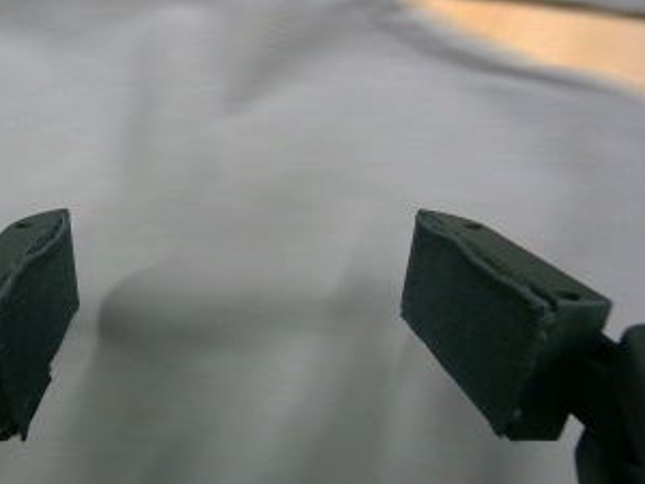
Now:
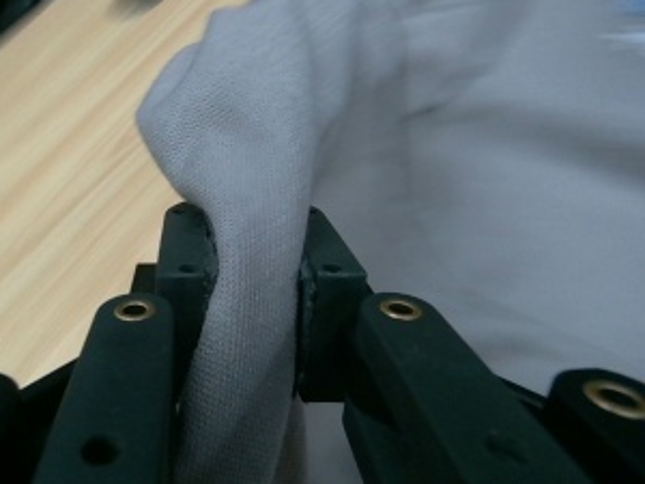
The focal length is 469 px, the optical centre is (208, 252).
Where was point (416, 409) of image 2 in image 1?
on the gripper
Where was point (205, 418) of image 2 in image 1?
moved
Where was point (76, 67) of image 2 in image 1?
out of view
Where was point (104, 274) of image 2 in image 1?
out of view
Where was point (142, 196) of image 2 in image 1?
out of view
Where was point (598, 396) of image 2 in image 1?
on the gripper
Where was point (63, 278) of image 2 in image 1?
out of view
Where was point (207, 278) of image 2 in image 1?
on the gripper
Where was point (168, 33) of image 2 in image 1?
out of view
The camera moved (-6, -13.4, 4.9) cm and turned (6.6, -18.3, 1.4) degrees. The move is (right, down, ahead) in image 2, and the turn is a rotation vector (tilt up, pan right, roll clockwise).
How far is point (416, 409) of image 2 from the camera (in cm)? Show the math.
Same point in image 1: it moves with the camera, so can't triangulate
Estimated depth ≈ 5.7 cm
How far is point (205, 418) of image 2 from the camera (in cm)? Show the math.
Same point in image 1: it moved, so can't triangulate
Estimated depth ≈ 7.8 cm
